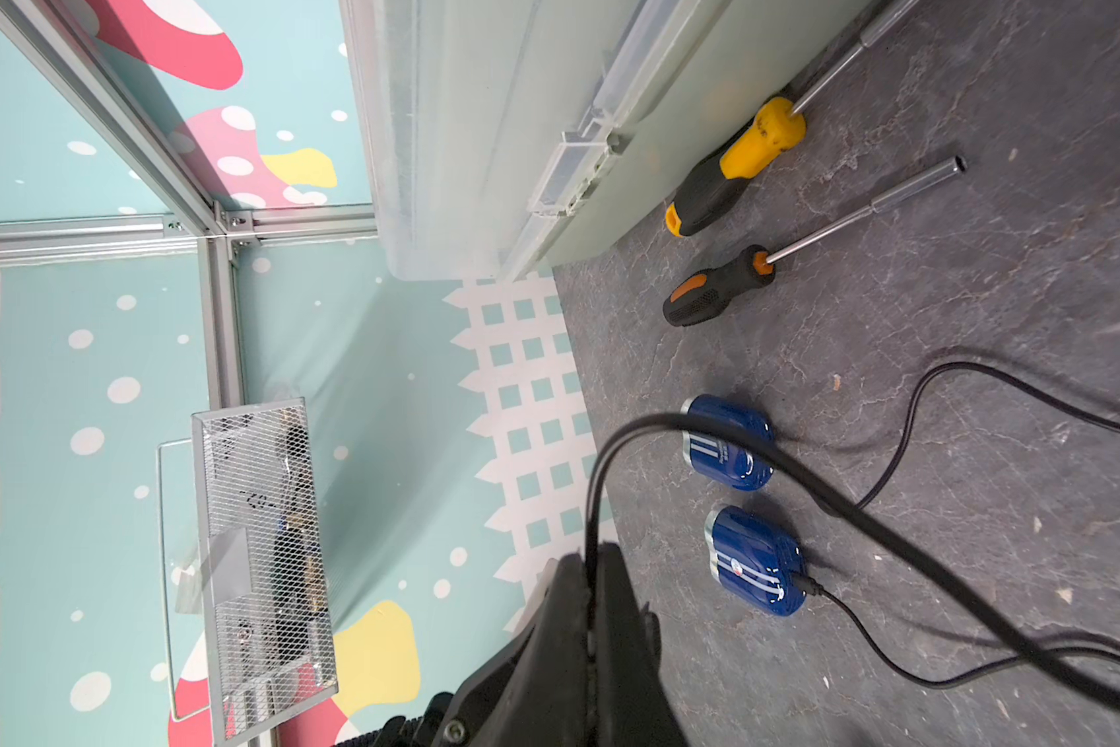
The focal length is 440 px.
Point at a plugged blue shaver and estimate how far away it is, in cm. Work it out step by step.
Location: (753, 553)
Opposite edges: (737, 595), (773, 525)
Size in pixels = sqrt((773 - 737)^2 + (595 - 525)^2) = 79 px
Real size ≈ 5.4 cm
Depth = focal length * real size / size in pixels = 440 * 5.4 / 79 = 30.1 cm
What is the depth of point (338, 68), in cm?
42.7
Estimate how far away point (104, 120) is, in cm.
36.9
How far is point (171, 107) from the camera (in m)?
0.418
